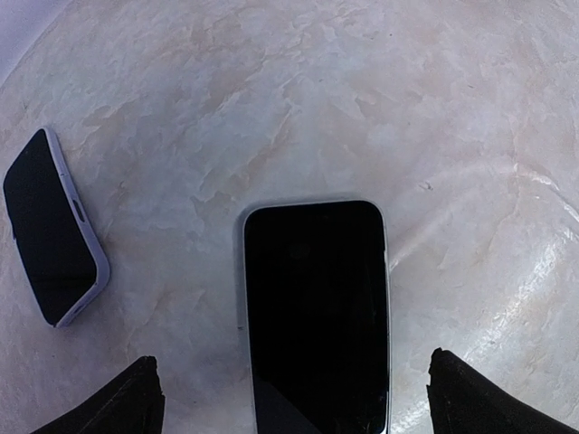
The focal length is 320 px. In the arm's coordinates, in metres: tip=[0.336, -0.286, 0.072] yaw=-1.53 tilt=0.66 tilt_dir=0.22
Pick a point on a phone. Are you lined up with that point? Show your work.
Phone: at (317, 308)
Where the gripper would land if lowered vertically: (310, 342)
Error right in the image ≈ 0.004 m
Error up in the image ≈ 0.017 m
Image right, in the arm's axes = (cos(yaw), sin(yaw)) = (cos(-1.53), sin(-1.53)) = (0.041, -0.999)
Image up, in the arm's axes = (-sin(yaw), cos(yaw)) = (0.999, 0.041)
Move = error right * image right + error up * image up = 0.004 * (0.041, -0.999) + 0.017 * (0.999, 0.041) = (0.017, -0.003) m
Target = tip + move = (0.336, -0.286) + (0.017, -0.003) = (0.353, -0.289) m
Length of the move = sqrt(0.017^2 + (-0.003)^2) = 0.017 m
Lined up (within 0.02 m)? 0.017 < 0.02, so yes
